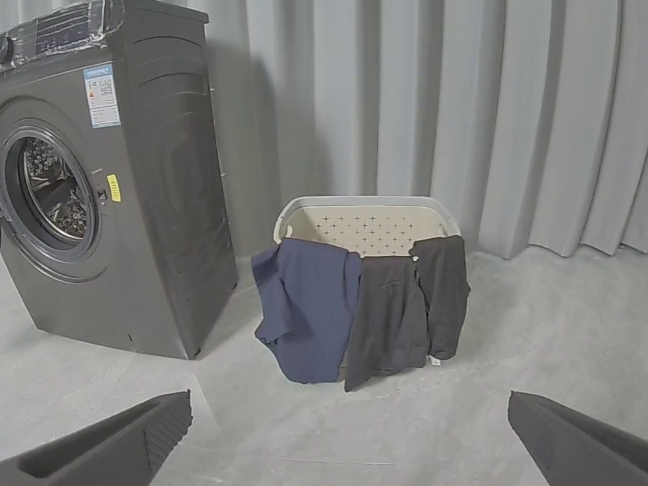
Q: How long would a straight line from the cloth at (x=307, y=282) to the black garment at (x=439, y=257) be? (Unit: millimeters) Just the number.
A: 257
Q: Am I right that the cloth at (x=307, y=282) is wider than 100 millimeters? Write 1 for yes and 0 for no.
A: 1
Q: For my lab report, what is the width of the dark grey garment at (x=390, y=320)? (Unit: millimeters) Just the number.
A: 149
